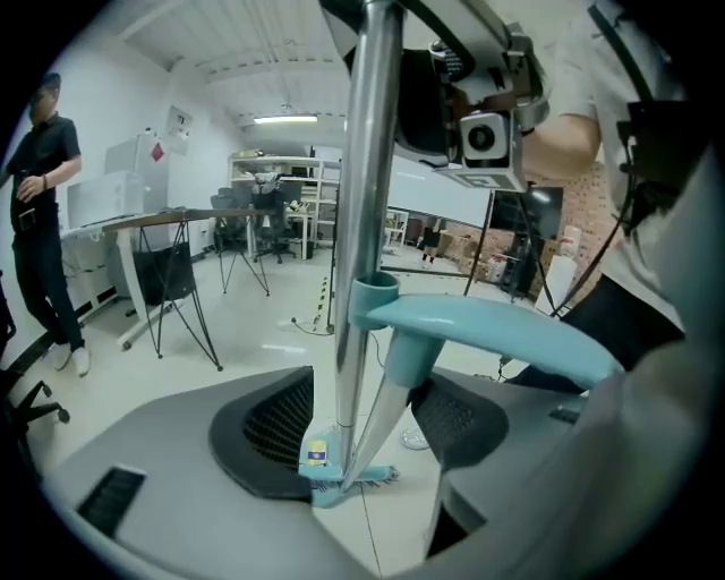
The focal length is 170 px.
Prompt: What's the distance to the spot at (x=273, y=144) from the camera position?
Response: 312.1 centimeters.

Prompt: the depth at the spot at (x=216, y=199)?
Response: 197.4 centimeters.

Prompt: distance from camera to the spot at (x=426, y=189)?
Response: 108.3 centimeters.

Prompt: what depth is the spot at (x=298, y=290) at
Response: 158.8 centimeters.

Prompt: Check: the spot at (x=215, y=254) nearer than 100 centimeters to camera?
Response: No.

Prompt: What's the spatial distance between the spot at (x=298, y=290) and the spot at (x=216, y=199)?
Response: 218.2 centimeters.

